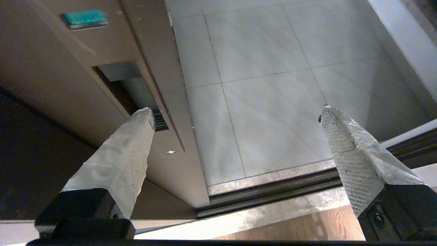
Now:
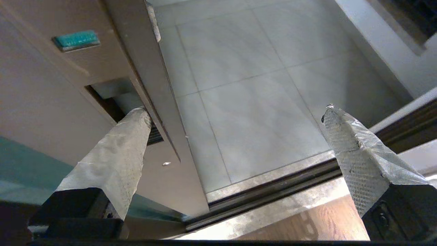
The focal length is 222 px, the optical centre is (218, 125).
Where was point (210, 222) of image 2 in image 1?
[222, 212]
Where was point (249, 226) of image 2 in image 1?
[260, 220]
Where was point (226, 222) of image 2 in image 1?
[237, 213]
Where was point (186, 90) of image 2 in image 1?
[209, 80]
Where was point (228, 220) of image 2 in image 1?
[239, 212]
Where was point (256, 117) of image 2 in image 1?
[276, 113]
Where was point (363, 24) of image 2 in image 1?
[396, 30]
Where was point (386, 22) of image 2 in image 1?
[423, 29]
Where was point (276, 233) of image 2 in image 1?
[286, 231]
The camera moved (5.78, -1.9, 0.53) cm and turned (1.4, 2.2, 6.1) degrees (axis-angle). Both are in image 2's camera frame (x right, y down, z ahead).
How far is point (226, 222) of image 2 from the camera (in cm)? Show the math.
Match in image 1: (237, 213)
Lens distortion: small
Corrected for the turn = (237, 213) rotated by (-1.4, -2.2, -6.1) degrees = (238, 217)
Shift in x = 238 - 226 = 12 px
Pixels from centre = 238 - 218 = 20 px
Depth = (focal length · move right - pixels from centre · move ahead) / shift = (222 · 5.78 - 20 · 0.53) / 12 = (1283.16 - 10.6) / 12 = 1272.56 / 12 = 106.0 cm
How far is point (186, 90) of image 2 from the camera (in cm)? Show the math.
Match in image 1: (209, 80)
Lens distortion: small
Corrected for the turn = (209, 80) rotated by (-1.4, -2.2, -6.1) degrees = (196, 87)
Shift in x = 196 - 186 = 10 px
Pixels from centre = 196 - 218 = -22 px
Depth = (focal length · move right - pixels from centre · move ahead) / shift = (222 · 5.78 - (-22) · 0.53) / 10 = (1283.16 - (-11.66)) / 10 = 1294.82 / 10 = 129.5 cm
